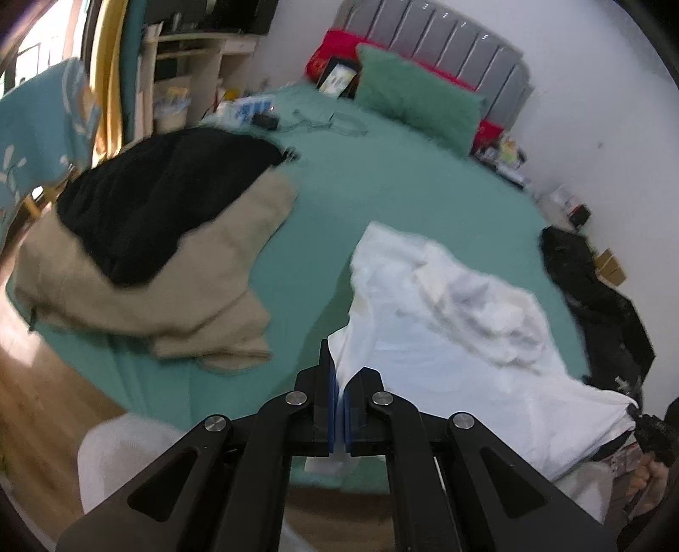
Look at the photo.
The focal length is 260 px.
**Question:** From the camera, how far is the green pillow at column 416, row 97?
**Answer:** about 37.4 inches

**Question:** How far away does the spot at column 263, row 400 sit from the point where this was shot?
**Answer:** about 8.5 inches

**Question:** what is distance of the tan garment at column 204, row 280 to the camera
**Answer:** about 8.3 inches

